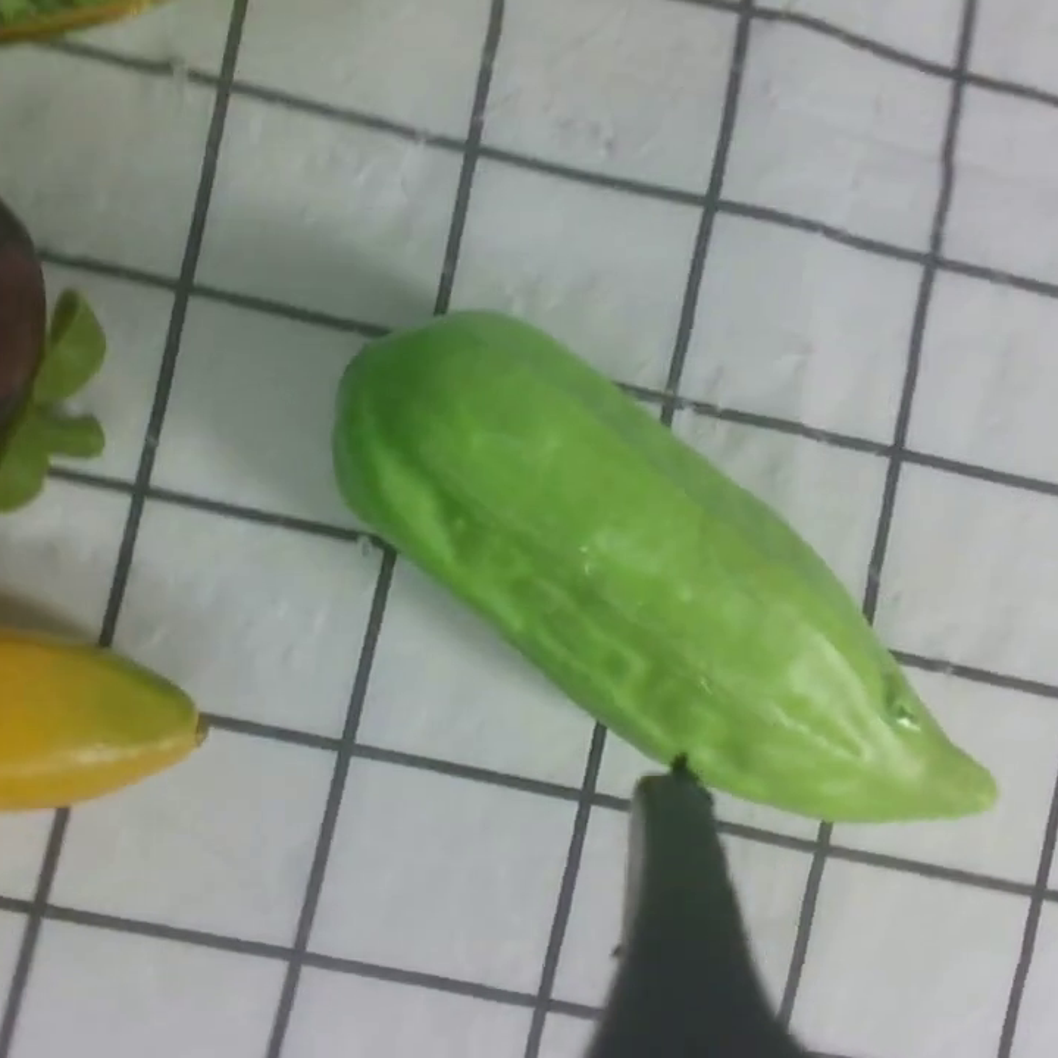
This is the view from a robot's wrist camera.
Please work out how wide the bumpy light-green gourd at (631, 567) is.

4.6 centimetres

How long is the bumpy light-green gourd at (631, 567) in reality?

12.7 centimetres

